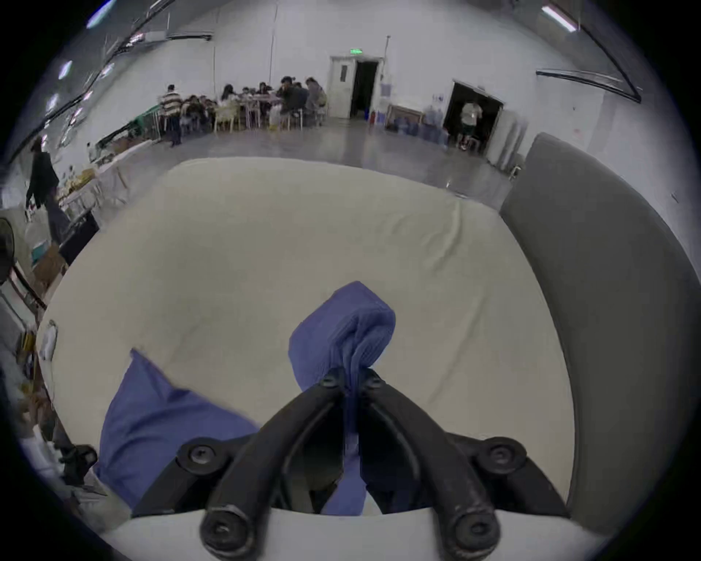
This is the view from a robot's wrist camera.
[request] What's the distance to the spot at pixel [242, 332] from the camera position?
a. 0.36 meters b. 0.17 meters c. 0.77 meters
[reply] a. 0.36 meters
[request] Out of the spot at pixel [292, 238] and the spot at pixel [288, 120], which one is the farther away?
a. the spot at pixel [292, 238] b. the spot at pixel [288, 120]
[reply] b. the spot at pixel [288, 120]
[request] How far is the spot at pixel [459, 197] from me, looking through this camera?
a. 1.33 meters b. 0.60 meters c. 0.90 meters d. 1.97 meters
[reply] c. 0.90 meters
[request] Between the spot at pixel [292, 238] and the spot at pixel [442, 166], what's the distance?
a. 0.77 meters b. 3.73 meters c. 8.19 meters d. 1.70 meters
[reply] b. 3.73 meters
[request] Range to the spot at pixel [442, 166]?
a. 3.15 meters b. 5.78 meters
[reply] a. 3.15 meters
